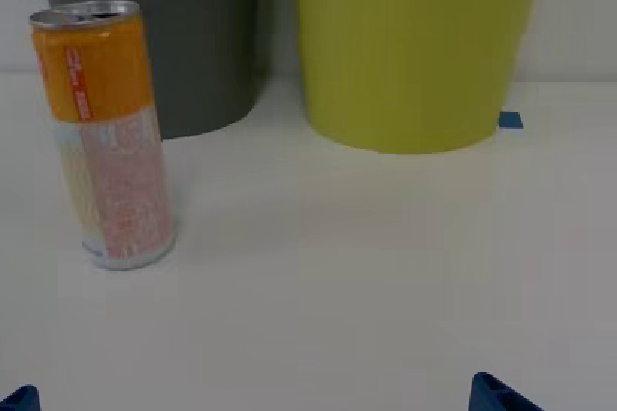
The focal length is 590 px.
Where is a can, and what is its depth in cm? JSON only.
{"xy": [94, 70], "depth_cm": 26.2}
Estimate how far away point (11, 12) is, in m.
0.64
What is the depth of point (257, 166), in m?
0.43
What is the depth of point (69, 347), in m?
0.27
